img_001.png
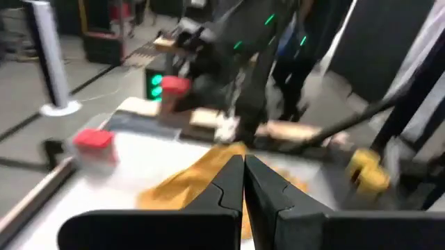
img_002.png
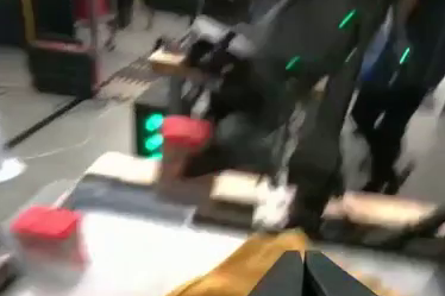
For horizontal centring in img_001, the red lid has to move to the right.
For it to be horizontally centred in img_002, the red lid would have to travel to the right.
